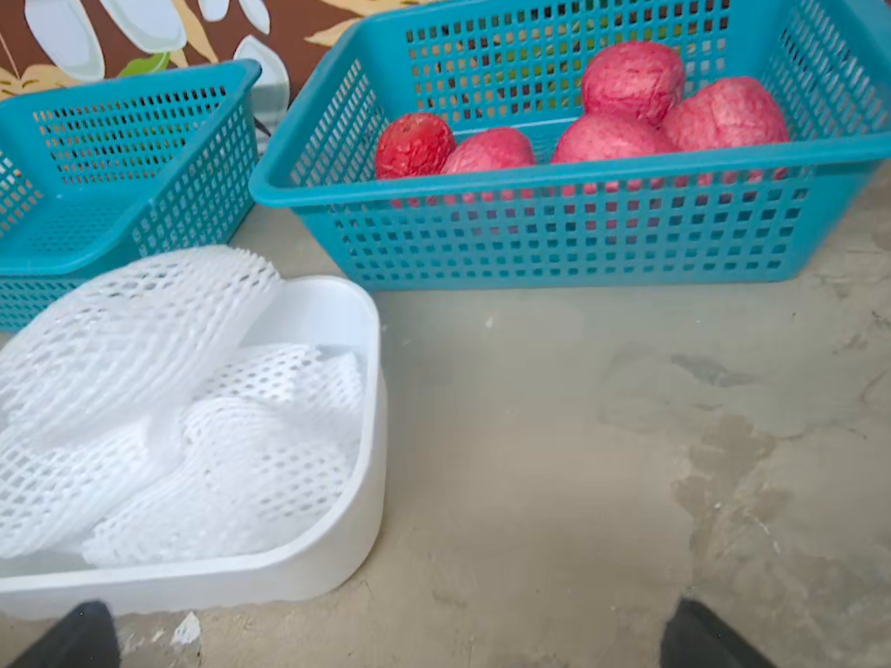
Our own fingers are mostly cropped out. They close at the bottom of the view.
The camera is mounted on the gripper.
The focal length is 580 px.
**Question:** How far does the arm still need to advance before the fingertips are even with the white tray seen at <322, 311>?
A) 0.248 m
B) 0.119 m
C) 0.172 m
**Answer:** A)

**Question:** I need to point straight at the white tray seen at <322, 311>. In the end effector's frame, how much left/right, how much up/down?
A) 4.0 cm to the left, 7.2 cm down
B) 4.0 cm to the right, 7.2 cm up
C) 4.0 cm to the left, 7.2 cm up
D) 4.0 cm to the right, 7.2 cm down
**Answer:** A)

